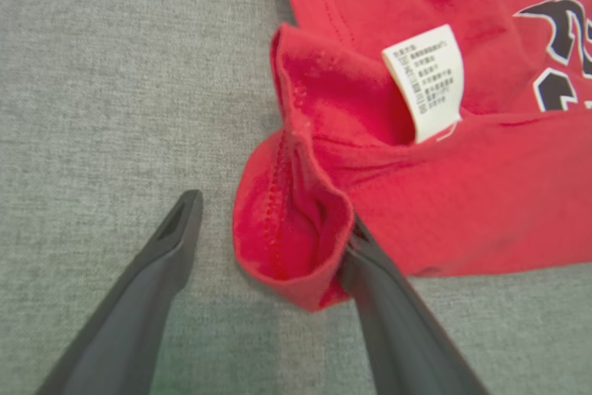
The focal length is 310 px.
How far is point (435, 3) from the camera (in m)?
0.128
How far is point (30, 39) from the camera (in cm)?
10.6
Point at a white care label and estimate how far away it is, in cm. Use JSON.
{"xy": [425, 58], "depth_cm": 9.5}
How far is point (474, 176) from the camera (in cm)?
11.2
